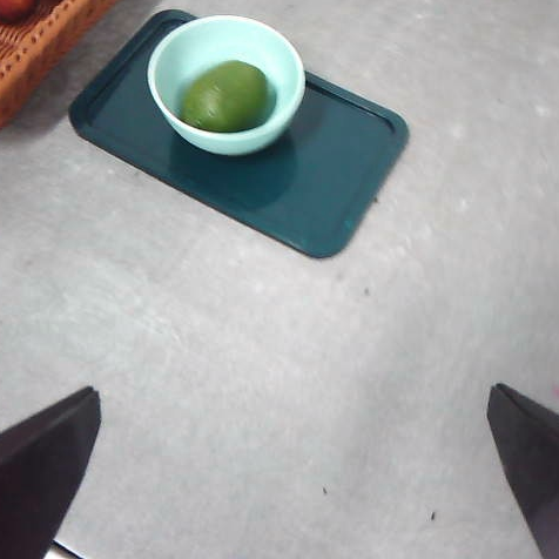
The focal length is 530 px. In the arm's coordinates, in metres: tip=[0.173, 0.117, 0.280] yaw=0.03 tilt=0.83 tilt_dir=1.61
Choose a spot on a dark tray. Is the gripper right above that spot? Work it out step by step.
Dark tray: pixel (343, 172)
Where the gripper would land: (294, 490)
Gap right in the picture ≈ 0.042 m
Gap up in the picture ≈ 0.255 m
Picture right, in the arm's axes = (cos(yaw), sin(yaw)) = (cos(0.03), sin(0.03)) = (1.000, 0.030)
Picture up, in the arm's axes = (-sin(yaw), cos(yaw)) = (-0.030, 1.000)
Move = gap right · picture right + gap up · picture up = 0.042 · (1.000, 0.030) + 0.255 · (-0.030, 1.000) = (0.034, 0.256) m
Goal = tip + move = (0.173, 0.117) + (0.034, 0.256) = (0.207, 0.373) m
Length of the move = √(0.034² + 0.256²) = 0.258 m
Lined up (within 0.02 m)? 0.258 ≥ 0.02, so no
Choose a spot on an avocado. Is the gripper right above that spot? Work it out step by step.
Avocado: pixel (227, 94)
Where the gripper would land: (294, 490)
Gap right in the picture ≈ -0.054 m
Gap up in the picture ≈ 0.279 m
Picture right, in the arm's axes = (cos(yaw), sin(yaw)) = (cos(0.03), sin(0.03)) = (1.000, 0.030)
Picture up, in the arm's axes = (-sin(yaw), cos(yaw)) = (-0.030, 1.000)
Move = gap right · picture right + gap up · picture up = -0.054 · (1.000, 0.030) + 0.279 · (-0.030, 1.000) = (-0.062, 0.277) m
Goal = tip + move = (0.173, 0.117) + (-0.062, 0.277) = (0.111, 0.394) m
Length of the move = √((-0.062)² + 0.277²) = 0.284 m
Lined up (within 0.02 m)? 0.284 ≥ 0.02, so no
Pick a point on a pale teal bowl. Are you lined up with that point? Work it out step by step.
Pale teal bowl: pixel (284, 78)
Where the gripper would land: (294, 490)
Gap right in the picture ≈ -0.010 m
Gap up in the picture ≈ 0.311 m
Picture right, in the arm's axes = (cos(yaw), sin(yaw)) = (cos(0.03), sin(0.03)) = (1.000, 0.030)
Picture up, in the arm's axes = (-sin(yaw), cos(yaw)) = (-0.030, 1.000)
Move = gap right · picture right + gap up · picture up = -0.010 · (1.000, 0.030) + 0.311 · (-0.030, 1.000) = (-0.019, 0.311) m
Goal = tip + move = (0.173, 0.117) + (-0.019, 0.311) = (0.154, 0.428) m
Length of the move = √((-0.019)² + 0.311²) = 0.312 m
Lined up (within 0.02 m)? 0.312 ≥ 0.02, so no
